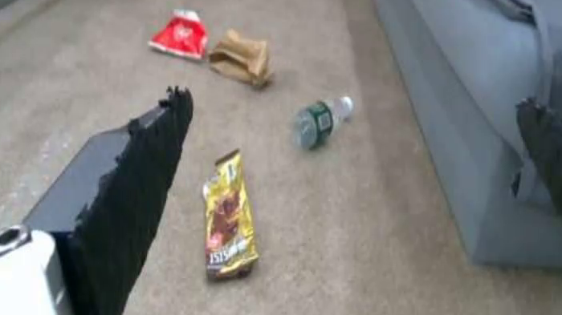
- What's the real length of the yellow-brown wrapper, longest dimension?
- Approx. 19.8 centimetres
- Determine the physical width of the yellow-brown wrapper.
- Approx. 7.2 centimetres
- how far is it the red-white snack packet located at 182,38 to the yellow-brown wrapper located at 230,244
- Approx. 59.0 centimetres
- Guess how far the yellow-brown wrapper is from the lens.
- Approx. 59.7 centimetres
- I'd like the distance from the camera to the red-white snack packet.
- Approx. 105.0 centimetres
